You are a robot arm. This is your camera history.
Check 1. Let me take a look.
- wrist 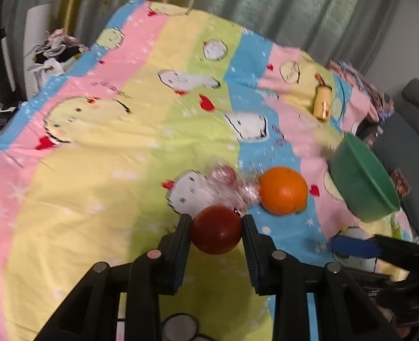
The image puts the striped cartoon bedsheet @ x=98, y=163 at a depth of 178 mm.
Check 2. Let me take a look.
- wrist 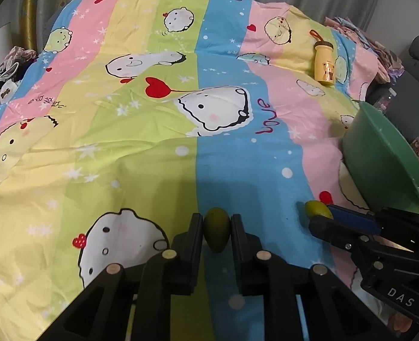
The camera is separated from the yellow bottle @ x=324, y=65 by 401 mm.
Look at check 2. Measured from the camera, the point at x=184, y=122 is 200 mm away.
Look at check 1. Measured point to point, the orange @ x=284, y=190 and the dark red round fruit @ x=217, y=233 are 116 mm apart.
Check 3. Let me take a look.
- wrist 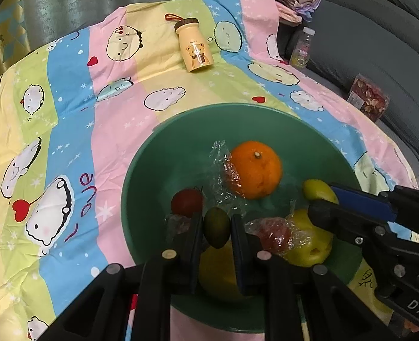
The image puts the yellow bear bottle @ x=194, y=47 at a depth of 362 mm.
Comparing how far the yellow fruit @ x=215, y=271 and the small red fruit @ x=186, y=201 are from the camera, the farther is the small red fruit.
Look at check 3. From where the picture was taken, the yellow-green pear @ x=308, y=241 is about 129 mm away.
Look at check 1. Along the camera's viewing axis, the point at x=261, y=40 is 521 mm out.
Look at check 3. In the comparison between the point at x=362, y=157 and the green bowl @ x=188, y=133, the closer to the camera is the green bowl @ x=188, y=133.
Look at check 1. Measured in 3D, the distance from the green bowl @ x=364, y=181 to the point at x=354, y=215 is 74 mm.
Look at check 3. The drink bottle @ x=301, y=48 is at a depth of 465 mm.
